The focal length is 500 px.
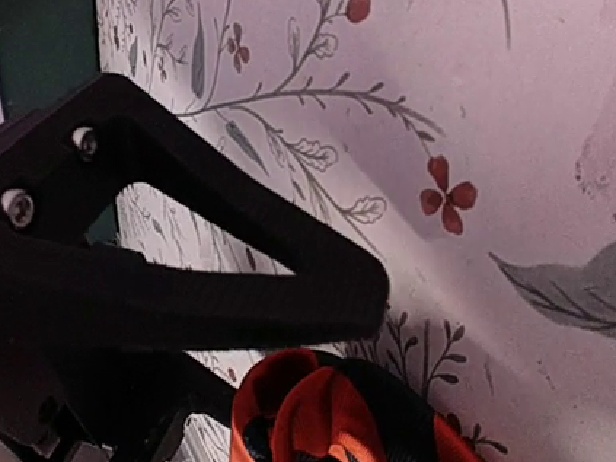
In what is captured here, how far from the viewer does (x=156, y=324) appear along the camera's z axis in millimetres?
72

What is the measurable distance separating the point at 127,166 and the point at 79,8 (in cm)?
30.2

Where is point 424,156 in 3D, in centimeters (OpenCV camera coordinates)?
(2.0, -1.3, 8.3)

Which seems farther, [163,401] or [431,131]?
[163,401]

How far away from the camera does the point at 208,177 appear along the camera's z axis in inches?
3.62

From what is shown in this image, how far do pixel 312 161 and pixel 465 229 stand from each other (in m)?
0.05

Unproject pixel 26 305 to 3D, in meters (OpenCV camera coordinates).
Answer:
(-0.044, 0.012, 0.068)

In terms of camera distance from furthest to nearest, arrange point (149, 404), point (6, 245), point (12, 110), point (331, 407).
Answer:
1. point (12, 110)
2. point (149, 404)
3. point (331, 407)
4. point (6, 245)

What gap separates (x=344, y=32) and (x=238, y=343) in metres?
0.06

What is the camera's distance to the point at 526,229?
0.07 m

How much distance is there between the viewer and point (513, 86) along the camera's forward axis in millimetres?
63

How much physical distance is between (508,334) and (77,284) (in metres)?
0.07

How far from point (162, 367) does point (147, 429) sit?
25 mm

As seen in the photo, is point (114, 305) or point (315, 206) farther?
point (315, 206)

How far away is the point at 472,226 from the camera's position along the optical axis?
0.252 ft

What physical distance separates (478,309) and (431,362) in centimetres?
1.9

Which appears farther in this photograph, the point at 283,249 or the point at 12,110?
the point at 12,110

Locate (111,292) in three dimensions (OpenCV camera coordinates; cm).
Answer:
(-2.9, 0.9, 6.9)

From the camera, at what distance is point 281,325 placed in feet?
0.24

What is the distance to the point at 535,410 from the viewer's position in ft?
0.24

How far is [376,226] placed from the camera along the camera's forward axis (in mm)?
100

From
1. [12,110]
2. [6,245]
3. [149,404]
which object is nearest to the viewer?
[6,245]

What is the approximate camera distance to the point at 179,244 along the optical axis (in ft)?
0.83
